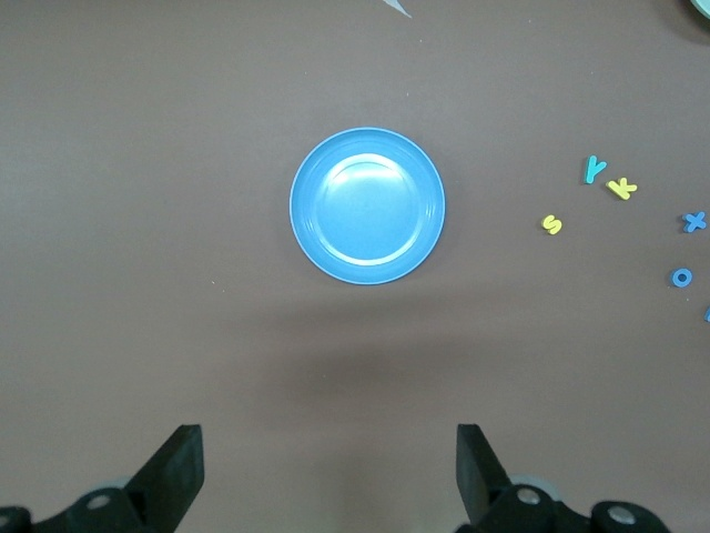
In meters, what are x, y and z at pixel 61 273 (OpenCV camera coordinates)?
(-0.416, 0.003, 0.596)

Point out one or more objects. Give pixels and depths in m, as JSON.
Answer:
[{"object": "blue plate", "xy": [367, 207], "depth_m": 0.563}]

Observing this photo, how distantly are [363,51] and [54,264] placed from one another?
509mm

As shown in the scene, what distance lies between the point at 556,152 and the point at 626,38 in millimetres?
156

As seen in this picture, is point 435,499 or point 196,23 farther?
point 435,499

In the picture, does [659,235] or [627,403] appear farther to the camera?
[627,403]

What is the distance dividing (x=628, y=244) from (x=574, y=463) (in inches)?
12.61

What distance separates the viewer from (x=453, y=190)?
0.564 m

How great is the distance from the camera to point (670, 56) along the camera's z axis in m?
0.528

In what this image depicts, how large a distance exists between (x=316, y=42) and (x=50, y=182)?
403 mm

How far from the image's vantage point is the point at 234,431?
62.6 centimetres

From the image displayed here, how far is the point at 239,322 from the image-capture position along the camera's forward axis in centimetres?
60.0

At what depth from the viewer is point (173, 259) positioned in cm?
58.8

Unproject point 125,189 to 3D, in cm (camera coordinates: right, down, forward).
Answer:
(-31.3, -11.0, 57.5)

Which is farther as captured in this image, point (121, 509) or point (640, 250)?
point (640, 250)

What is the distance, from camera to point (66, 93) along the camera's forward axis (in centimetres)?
55.8

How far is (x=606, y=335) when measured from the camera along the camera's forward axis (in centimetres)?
58.6

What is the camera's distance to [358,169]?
1.820ft
